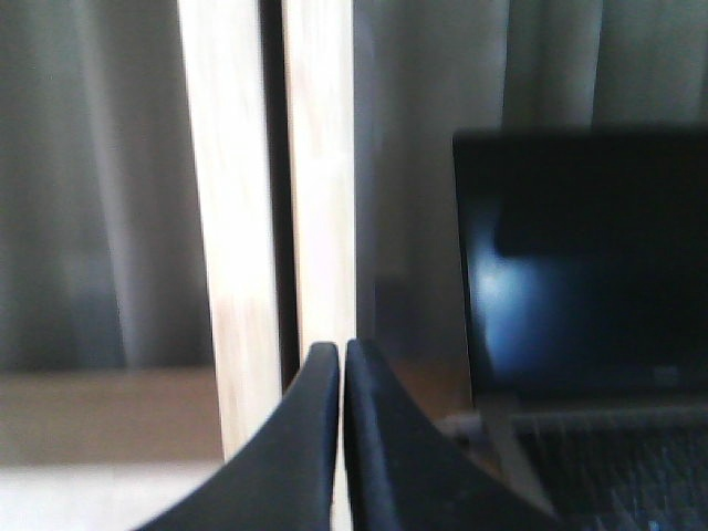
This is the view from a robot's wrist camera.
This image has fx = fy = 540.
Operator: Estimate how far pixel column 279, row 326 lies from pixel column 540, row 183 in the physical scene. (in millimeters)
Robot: around 310 mm
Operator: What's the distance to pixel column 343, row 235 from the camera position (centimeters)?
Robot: around 18.4 cm
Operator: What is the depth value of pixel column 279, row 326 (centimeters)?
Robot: around 20.0 cm
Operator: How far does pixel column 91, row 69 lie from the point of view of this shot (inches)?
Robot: around 19.6 in
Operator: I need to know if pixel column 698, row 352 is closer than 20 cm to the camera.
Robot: no
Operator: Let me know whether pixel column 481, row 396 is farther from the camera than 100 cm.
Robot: no
